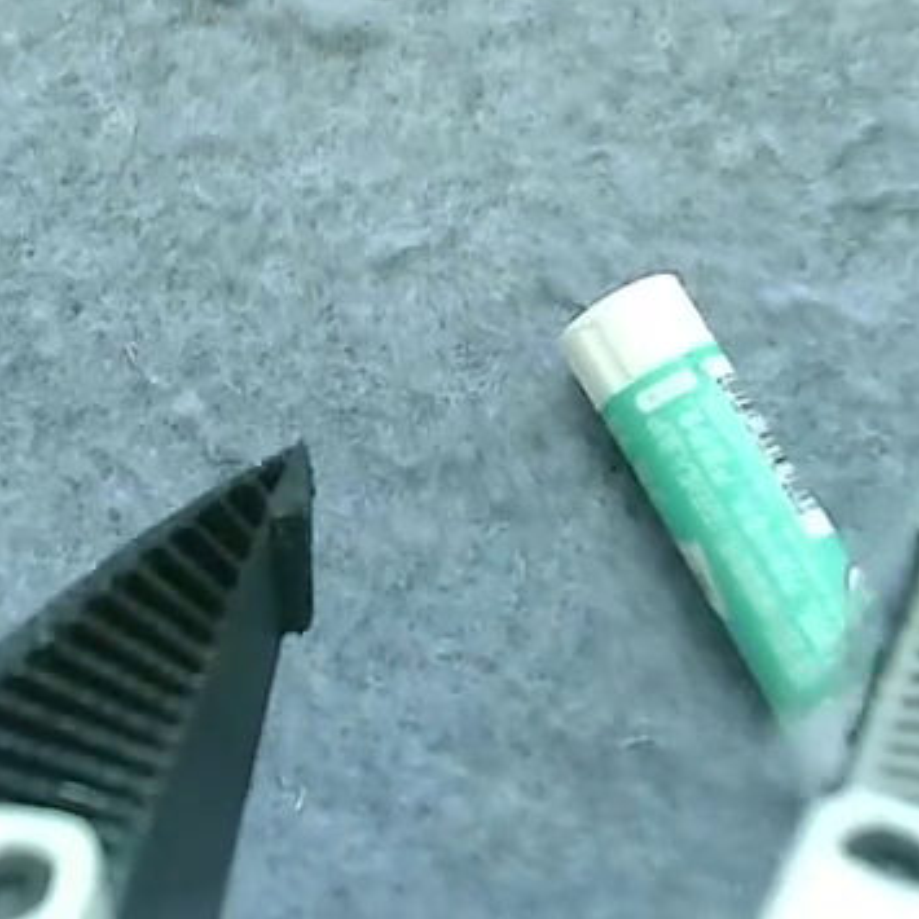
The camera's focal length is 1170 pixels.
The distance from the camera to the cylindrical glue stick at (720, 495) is 15.9 centimetres.
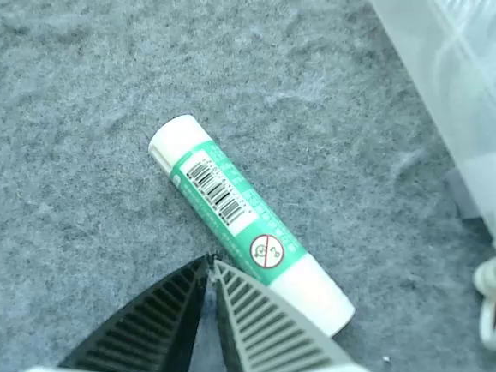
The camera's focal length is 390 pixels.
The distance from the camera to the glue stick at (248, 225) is 11.8 centimetres.
